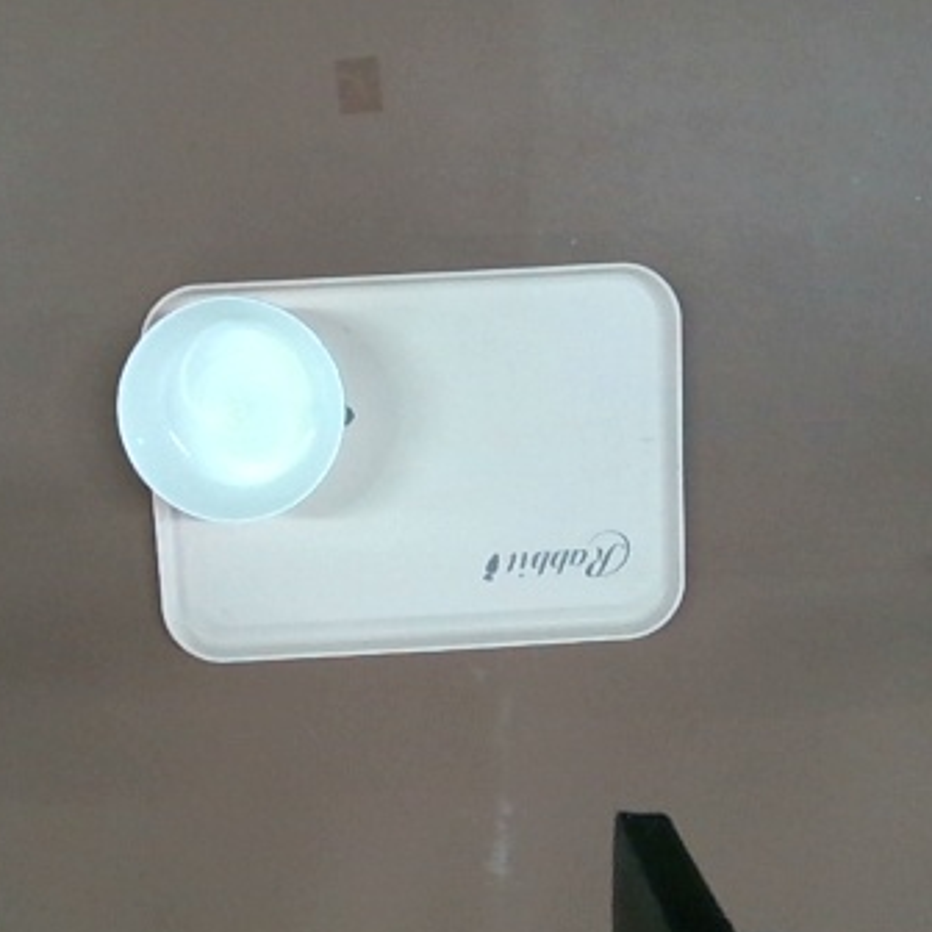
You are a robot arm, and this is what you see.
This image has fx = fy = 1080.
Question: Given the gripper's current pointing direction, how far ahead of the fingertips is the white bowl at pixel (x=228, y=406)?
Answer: 44.2 cm.

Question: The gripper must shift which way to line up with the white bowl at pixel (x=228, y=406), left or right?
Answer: Left.

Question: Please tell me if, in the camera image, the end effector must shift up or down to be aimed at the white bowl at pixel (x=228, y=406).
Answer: Up.

